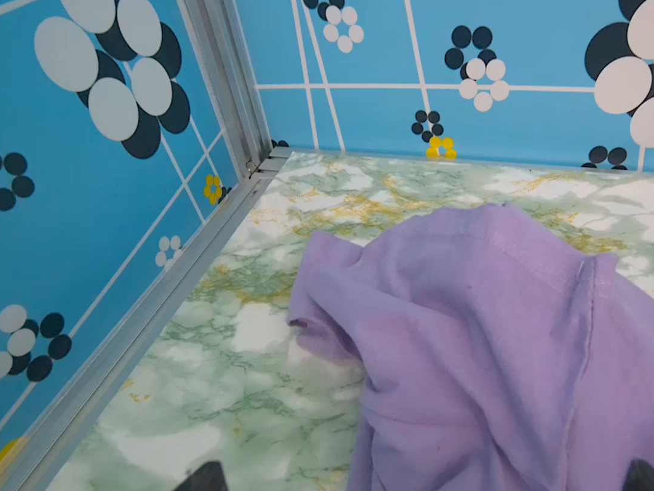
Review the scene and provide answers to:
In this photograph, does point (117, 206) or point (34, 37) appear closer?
point (34, 37)

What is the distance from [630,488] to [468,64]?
425 mm

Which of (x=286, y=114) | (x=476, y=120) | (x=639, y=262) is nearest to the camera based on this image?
(x=639, y=262)

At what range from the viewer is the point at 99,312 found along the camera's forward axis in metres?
0.398

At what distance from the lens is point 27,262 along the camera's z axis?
0.341 metres

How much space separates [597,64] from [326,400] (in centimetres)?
40.1

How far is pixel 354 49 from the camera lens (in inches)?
18.00

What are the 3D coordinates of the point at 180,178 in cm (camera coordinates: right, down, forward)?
(-14.5, -6.6, 47.0)

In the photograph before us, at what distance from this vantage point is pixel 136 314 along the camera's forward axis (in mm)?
417

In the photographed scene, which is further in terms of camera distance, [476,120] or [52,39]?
[476,120]

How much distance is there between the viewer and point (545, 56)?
0.385 m

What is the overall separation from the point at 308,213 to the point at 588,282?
288mm

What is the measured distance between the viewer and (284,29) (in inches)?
18.66

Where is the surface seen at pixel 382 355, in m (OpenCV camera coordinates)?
(0.032, 0.055, 0.217)

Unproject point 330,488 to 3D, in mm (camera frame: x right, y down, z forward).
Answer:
(4, 128, 230)

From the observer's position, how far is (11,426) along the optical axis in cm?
34.2

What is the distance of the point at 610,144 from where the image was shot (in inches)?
16.02

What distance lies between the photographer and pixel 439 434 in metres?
0.193

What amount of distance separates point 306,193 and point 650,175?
14.61 inches

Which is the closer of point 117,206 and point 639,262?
point 639,262

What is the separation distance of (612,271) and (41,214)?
0.389 m

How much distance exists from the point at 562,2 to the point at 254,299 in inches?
15.16

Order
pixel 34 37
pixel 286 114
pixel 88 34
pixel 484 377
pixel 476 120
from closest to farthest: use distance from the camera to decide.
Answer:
pixel 484 377
pixel 34 37
pixel 88 34
pixel 476 120
pixel 286 114
